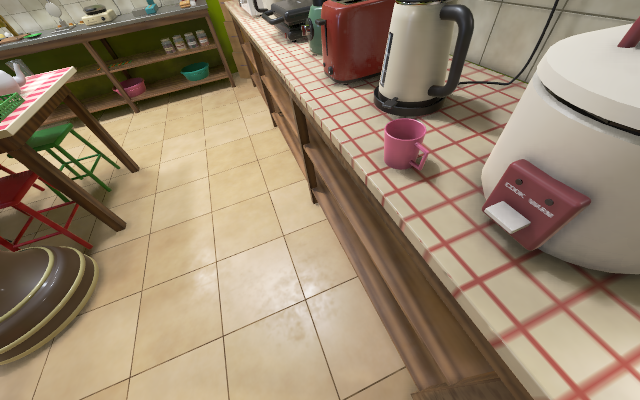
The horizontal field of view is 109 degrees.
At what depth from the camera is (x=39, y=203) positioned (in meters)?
1.79

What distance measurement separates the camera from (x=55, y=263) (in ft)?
3.74

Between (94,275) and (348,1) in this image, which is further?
(94,275)

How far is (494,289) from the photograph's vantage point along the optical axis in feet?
0.95

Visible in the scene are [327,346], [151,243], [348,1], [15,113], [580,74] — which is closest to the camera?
[580,74]

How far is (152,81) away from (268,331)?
3.44m

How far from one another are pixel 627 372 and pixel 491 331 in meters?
0.11

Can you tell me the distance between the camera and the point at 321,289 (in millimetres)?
1113

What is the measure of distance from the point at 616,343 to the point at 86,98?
14.046 feet

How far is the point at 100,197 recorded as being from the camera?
1.76 m

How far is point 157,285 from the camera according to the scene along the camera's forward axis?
4.013ft

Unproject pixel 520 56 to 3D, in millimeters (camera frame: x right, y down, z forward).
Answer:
(522, -374, 604)

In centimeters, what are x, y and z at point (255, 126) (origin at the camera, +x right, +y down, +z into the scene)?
(-61.2, -69.7, 219.7)

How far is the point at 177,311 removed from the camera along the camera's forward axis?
3.677 ft

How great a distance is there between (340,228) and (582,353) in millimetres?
939

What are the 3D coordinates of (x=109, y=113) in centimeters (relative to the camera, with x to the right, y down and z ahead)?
(-252.7, -103.8, 278.1)

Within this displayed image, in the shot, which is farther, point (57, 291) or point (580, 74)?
point (57, 291)

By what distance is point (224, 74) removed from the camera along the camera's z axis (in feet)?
9.26

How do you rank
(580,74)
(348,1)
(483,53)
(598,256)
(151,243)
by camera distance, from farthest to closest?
(151,243)
(483,53)
(348,1)
(598,256)
(580,74)

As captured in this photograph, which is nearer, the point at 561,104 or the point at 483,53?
the point at 561,104

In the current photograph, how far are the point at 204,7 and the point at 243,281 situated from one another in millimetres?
2674

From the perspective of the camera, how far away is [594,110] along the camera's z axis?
0.21 metres

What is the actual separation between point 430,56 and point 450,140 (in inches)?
7.08
